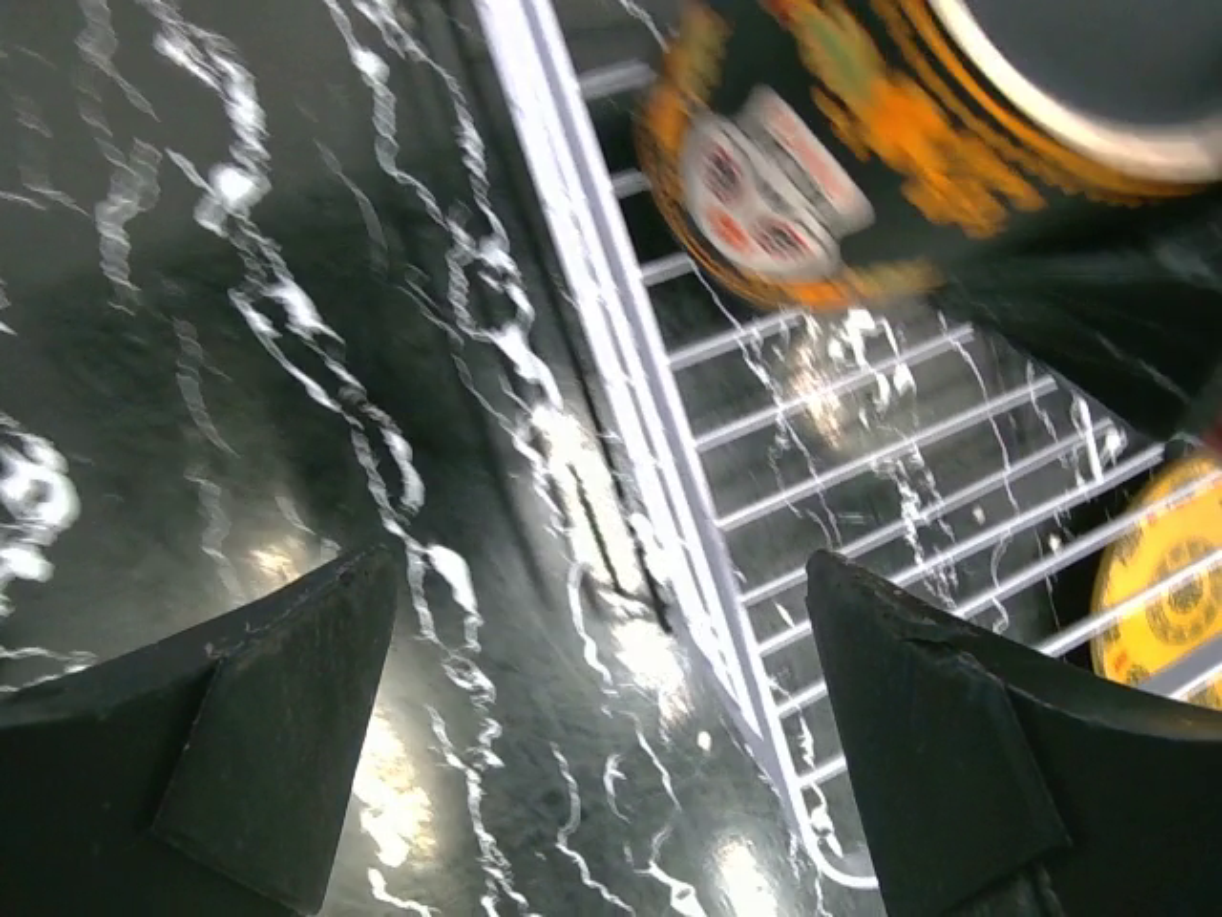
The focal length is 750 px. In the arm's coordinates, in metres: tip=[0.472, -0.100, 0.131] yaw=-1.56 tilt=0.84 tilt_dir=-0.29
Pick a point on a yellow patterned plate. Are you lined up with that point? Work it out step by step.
Yellow patterned plate: at (1177, 619)
Spot straight below the gripper: (502, 494)
Offset right in the picture ≈ 0.336 m
Offset up in the picture ≈ -0.070 m
Picture right, in the arm's axes = (cos(yaw), sin(yaw)) = (cos(-1.56), sin(-1.56)) = (0.011, -1.000)
Picture up, in the arm's axes = (-sin(yaw), cos(yaw)) = (1.000, 0.011)
Move = offset right × picture right + offset up × picture up = 0.336 × (0.011, -1.000) + (-0.070) × (1.000, 0.011) = (-0.066, -0.337) m
Target = tip + move = (0.472, -0.100) + (-0.066, -0.337) = (0.406, -0.437) m
Distance to move = √((-0.066)² + (-0.337)²) = 0.343 m
Lined up (within 0.02 m)? 0.343 ≥ 0.02, so no
